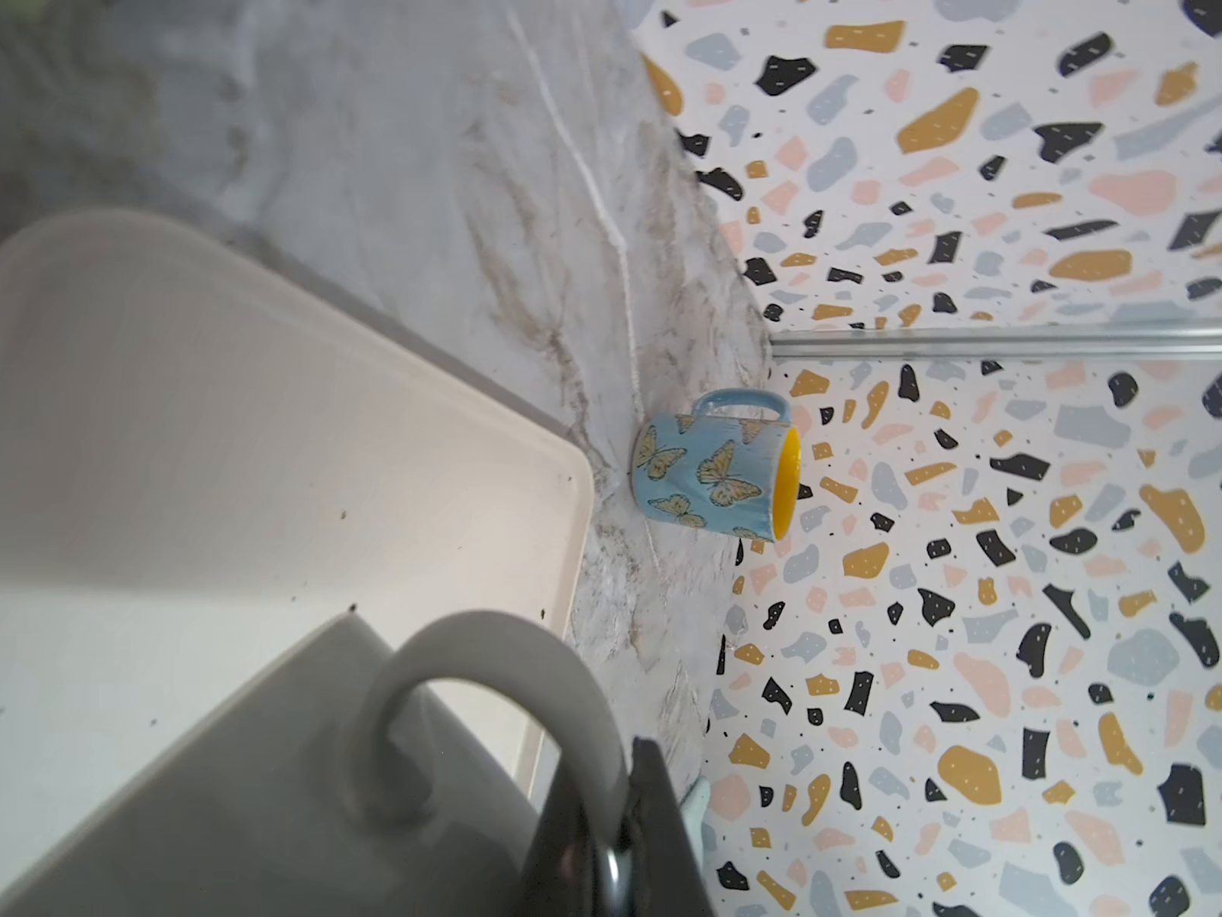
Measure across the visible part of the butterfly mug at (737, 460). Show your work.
Real size ≈ 13.4 cm
Opposite edges: (635, 444), (799, 471)
Size in the image = √((799 − 635)² + (471 − 444)²) = 166 px
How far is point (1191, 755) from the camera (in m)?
0.542
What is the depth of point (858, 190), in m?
0.481
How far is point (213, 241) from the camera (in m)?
0.155
